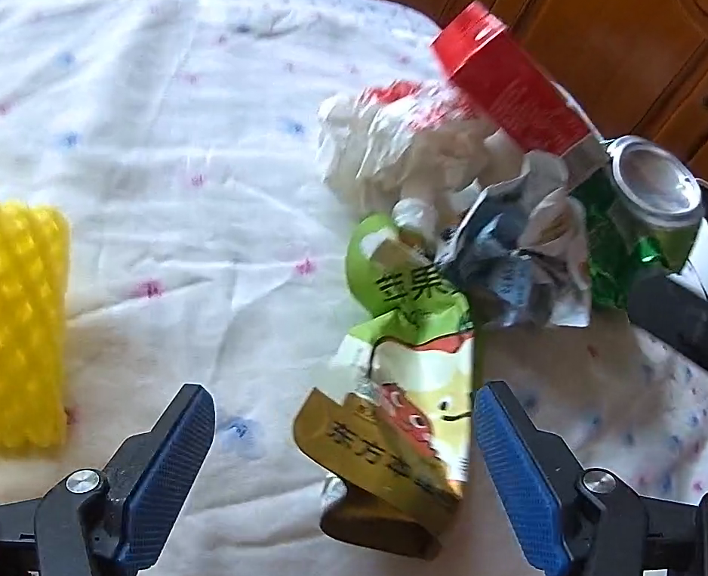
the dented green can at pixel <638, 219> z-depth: 17.4 cm
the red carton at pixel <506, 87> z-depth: 16.3 cm
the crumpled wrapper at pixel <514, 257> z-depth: 16.2 cm
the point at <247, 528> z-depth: 12.2 cm
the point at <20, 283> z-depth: 9.9 cm
